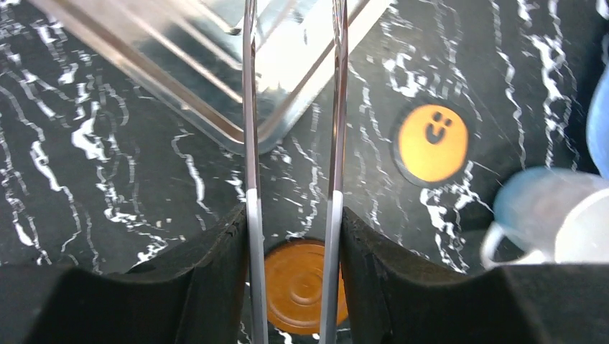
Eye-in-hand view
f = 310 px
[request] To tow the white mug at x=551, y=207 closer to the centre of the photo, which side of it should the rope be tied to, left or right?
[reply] left
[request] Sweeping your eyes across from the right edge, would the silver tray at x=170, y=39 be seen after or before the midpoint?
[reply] after
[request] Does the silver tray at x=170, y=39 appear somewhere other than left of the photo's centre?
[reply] no
